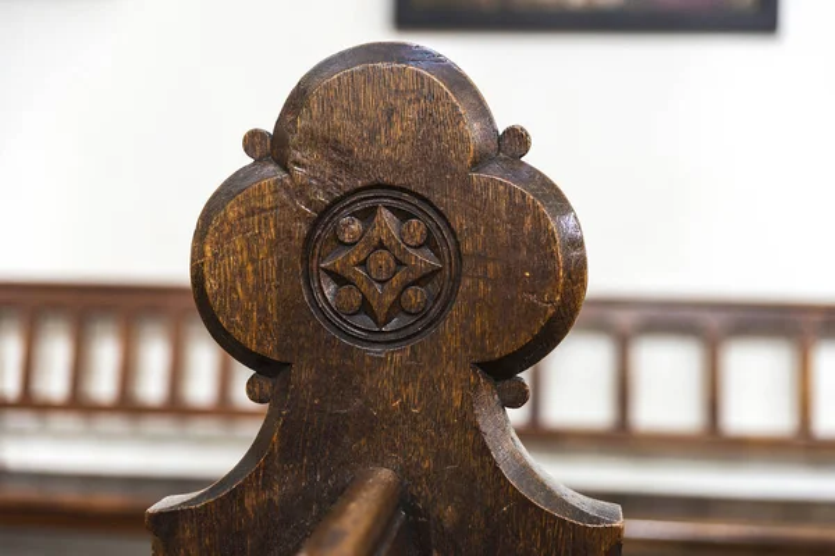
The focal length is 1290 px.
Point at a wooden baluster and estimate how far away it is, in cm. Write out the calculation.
Position in the image: (805, 385)
Edges: (803, 438), (806, 331)
Span in the image = √((806 - 803)² + (438 - 331)²) = 107 px
Real span ≈ 18.4 cm
Distance = focal length · real span / span in the image = 1290 · 18.4 / 107 = 221.8 cm
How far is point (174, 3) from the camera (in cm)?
243.6
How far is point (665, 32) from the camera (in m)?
2.33
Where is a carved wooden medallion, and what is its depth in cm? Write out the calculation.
Position in the image: (382, 267)
Edges: (372, 346), (393, 189)
Span in the image = √((393 - 372)² + (346 - 189)²) = 158 px
Real span ≈ 9.8 cm
Distance = focal length · real span / span in the image = 1290 · 9.8 / 158 = 80.0 cm
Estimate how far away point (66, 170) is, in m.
2.46
